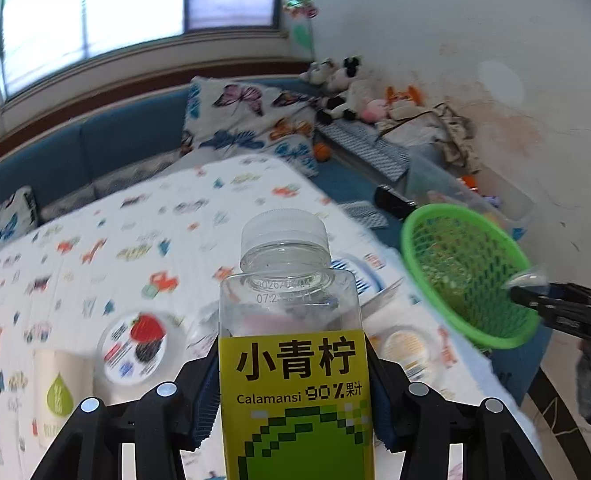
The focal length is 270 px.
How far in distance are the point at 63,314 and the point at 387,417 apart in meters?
0.355

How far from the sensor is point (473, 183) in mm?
842

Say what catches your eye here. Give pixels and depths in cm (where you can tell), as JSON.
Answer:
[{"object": "basket", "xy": [468, 274], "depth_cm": 47.1}, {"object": "yogurt tub", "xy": [139, 344], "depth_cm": 20.1}, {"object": "paper cup", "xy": [59, 398]}, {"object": "sealed small cup", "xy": [406, 349], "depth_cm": 20.8}, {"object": "empty juice bottle", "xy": [295, 367], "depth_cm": 8.0}]

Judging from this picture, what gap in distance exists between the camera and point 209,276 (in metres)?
0.296

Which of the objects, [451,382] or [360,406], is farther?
[451,382]

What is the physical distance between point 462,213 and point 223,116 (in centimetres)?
94.8

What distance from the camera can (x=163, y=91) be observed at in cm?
101.0

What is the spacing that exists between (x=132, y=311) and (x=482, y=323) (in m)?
0.581

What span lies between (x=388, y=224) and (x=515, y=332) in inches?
23.99

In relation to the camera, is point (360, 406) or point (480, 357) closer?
point (360, 406)

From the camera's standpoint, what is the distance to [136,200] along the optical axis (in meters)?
0.408

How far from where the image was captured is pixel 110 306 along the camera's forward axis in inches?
9.93

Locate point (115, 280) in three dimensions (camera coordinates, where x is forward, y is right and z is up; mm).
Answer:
(280, -222, -45)

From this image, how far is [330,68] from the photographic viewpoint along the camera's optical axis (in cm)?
118.2

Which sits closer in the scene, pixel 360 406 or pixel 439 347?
pixel 360 406

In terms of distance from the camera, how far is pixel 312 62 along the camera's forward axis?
4.649ft

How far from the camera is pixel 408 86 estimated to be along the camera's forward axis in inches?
39.37

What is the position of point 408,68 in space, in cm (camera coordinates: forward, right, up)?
(95.7, 49.5, 77.3)
